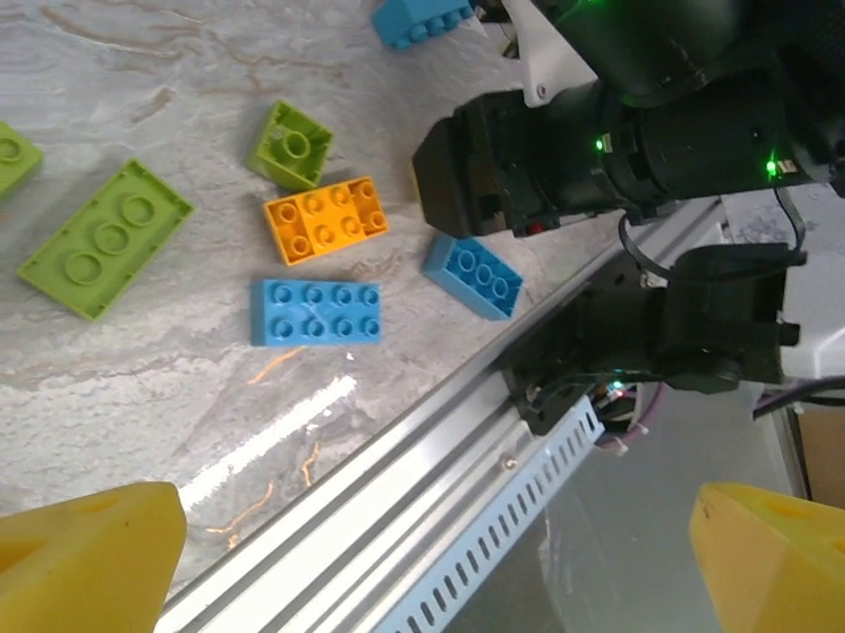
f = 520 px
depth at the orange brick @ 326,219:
10.3 inches
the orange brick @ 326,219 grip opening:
1.3 inches
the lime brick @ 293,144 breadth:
1.3 inches
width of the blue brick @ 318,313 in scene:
1.2 inches
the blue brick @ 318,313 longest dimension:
2.6 inches
